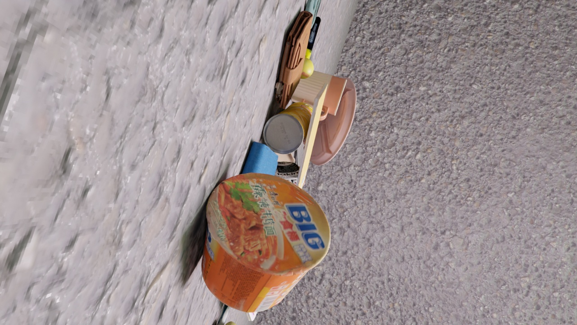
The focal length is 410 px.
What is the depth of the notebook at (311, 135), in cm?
76.8
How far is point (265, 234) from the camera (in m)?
0.457
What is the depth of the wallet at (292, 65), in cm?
68.5
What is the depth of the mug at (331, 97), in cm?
91.7
